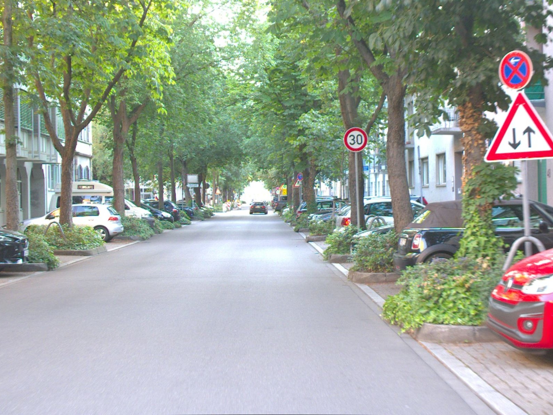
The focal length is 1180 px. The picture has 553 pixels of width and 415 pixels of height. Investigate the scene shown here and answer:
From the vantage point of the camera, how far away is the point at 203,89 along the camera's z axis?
159ft

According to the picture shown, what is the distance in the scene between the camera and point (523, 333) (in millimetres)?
10191

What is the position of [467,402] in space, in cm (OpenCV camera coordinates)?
(142, 144, 885)

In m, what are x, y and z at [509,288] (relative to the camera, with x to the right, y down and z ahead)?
(2.16, 0.74, 10.97)

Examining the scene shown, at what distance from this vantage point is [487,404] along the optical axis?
28.9 ft

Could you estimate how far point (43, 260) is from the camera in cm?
2695

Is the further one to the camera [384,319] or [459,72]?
[384,319]

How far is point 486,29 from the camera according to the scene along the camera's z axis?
603 inches

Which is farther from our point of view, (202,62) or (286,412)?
(202,62)

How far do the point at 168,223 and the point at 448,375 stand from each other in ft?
155

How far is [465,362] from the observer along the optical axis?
10990mm

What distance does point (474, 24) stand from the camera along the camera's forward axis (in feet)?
46.8

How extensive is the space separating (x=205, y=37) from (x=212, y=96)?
1322 cm

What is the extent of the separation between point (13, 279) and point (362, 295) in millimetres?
8498

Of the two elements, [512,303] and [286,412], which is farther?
[512,303]

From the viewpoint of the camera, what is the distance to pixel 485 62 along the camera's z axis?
43.3ft

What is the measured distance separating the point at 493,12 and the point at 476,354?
3.83 metres

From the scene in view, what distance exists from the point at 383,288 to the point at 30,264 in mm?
9790

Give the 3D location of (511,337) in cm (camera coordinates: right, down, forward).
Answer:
(209, 115, 1058)

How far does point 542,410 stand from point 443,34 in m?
5.77

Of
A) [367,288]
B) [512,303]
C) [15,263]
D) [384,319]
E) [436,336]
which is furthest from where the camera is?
[15,263]

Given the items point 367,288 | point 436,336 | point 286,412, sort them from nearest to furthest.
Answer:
point 286,412 → point 436,336 → point 367,288

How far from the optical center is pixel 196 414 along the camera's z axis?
8.27 metres
